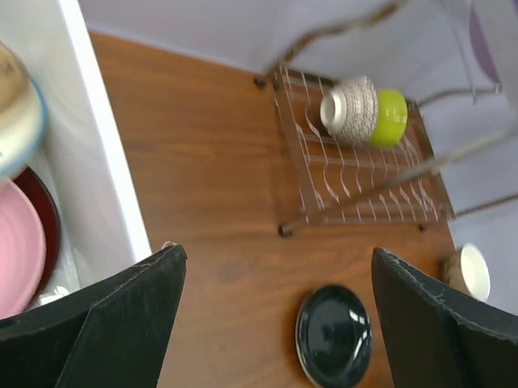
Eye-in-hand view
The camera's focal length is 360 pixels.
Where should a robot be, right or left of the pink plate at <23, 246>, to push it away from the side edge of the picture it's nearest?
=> left
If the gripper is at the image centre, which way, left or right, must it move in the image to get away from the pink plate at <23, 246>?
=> right
